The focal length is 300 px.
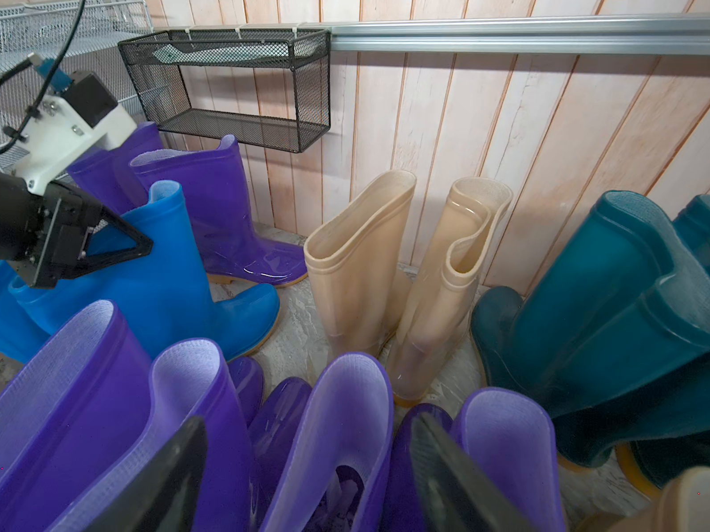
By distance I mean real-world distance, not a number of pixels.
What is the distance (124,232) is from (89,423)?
5.55 inches

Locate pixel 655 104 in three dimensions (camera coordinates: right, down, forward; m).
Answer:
(0.355, -0.181, 0.415)

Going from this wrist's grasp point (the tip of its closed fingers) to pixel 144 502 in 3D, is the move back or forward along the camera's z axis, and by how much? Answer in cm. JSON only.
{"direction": "back", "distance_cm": 3.8}

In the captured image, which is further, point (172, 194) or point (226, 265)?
point (226, 265)

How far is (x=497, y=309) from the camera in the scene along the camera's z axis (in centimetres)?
51.4

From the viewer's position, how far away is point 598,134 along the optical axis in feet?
1.475

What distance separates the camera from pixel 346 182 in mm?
635

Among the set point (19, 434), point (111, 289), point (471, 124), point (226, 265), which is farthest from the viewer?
point (226, 265)

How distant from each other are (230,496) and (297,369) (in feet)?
0.886

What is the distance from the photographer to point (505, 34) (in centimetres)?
40.7

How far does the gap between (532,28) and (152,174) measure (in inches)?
20.99

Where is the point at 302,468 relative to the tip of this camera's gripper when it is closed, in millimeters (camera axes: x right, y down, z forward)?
(-14, 48, 58)

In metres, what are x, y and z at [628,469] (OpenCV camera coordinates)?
(0.316, 0.223, 0.408)

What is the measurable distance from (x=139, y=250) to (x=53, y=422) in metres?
0.146

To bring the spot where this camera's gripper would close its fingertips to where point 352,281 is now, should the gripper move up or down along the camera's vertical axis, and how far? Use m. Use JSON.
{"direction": "up", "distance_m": 0.035}

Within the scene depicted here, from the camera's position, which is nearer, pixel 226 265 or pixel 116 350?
pixel 116 350

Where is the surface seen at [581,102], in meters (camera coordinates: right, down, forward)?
(0.291, -0.200, 0.436)

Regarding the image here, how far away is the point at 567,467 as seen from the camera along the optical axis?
0.406 m

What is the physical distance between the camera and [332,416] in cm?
18.4

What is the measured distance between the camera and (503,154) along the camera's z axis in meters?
0.505

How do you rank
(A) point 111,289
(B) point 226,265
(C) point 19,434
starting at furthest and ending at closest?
(B) point 226,265, (A) point 111,289, (C) point 19,434

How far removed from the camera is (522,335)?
0.410 metres

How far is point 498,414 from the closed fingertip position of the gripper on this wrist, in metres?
0.126

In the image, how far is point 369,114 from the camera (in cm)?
54.0

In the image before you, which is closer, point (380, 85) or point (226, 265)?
point (380, 85)

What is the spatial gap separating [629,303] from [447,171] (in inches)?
12.93
